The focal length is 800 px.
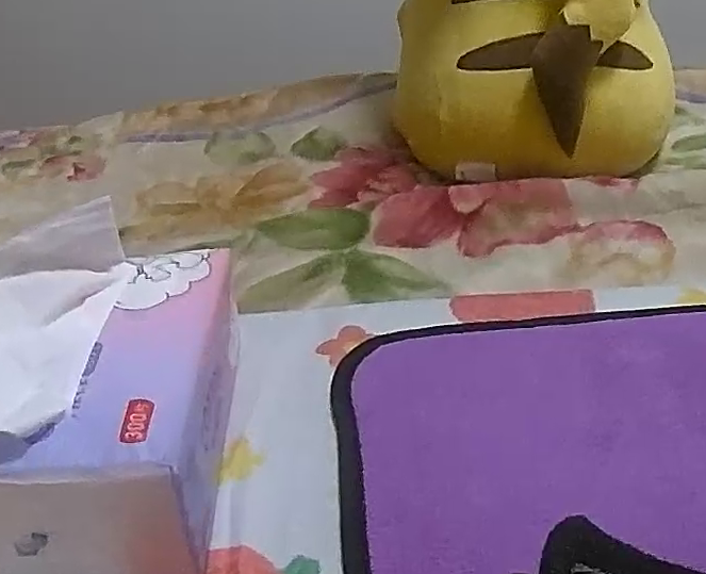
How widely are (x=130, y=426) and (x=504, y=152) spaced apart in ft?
1.382

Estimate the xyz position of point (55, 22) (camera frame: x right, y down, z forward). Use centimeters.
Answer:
(-64.5, -55.7, 152.2)

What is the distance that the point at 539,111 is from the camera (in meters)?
0.574

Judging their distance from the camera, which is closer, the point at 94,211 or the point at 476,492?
the point at 476,492

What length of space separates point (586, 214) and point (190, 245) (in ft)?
0.936

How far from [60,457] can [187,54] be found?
4.788ft

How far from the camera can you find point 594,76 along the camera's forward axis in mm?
571

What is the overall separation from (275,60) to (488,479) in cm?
142.2

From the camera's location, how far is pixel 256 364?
38.6 cm

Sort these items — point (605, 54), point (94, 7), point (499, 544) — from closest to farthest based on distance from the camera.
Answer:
1. point (499, 544)
2. point (605, 54)
3. point (94, 7)

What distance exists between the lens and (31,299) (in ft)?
1.005

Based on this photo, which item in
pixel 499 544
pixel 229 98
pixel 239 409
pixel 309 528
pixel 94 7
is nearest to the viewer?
pixel 499 544

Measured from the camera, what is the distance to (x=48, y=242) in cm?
32.2

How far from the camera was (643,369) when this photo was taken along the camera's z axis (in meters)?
0.346

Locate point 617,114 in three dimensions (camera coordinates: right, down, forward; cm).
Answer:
(19.7, -13.8, 58.2)

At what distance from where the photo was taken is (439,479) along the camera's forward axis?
0.293m

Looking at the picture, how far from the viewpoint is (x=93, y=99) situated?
63.11 inches

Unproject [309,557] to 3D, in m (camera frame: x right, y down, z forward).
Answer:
(-0.018, 0.093, 0.268)

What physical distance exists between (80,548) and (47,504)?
21 millimetres

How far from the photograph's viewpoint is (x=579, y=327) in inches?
15.07

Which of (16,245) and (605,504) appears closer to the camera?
(605,504)

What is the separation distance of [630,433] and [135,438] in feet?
0.634
